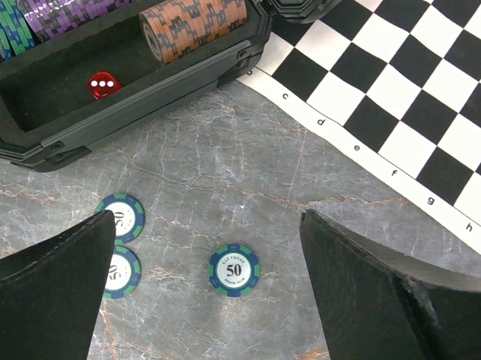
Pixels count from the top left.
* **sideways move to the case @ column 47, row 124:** Left: 10.3 cm.
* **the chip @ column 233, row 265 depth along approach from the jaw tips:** 2.7 cm.
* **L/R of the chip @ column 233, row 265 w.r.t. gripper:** Right.
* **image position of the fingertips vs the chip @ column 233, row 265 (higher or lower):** Higher.
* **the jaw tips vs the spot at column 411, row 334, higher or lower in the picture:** Higher.
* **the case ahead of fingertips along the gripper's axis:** 7.9 cm.
